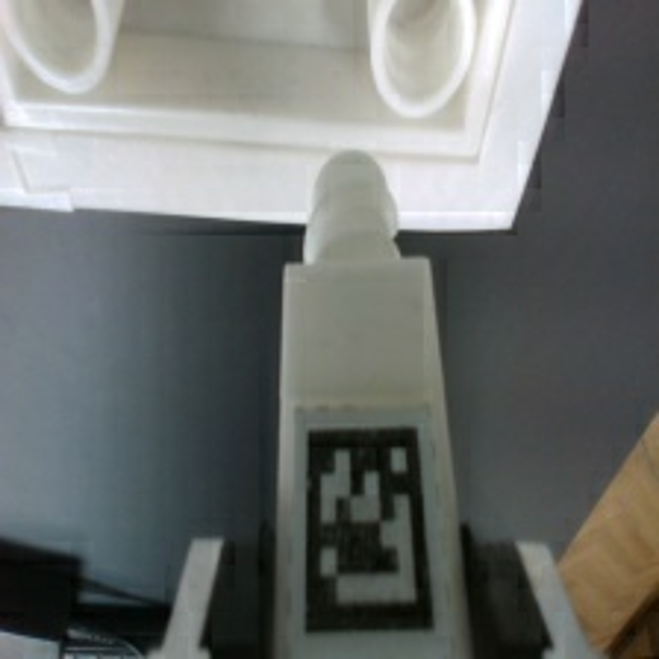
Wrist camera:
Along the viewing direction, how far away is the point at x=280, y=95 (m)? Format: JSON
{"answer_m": 0.168}
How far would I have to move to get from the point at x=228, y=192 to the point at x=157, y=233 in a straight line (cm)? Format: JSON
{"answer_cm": 6.8}
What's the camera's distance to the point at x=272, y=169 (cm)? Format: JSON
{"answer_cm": 17.2}
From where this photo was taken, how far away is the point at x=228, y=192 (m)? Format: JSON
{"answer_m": 0.175}
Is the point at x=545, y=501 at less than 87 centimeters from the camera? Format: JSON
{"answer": true}
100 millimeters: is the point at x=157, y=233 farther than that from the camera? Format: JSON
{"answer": true}
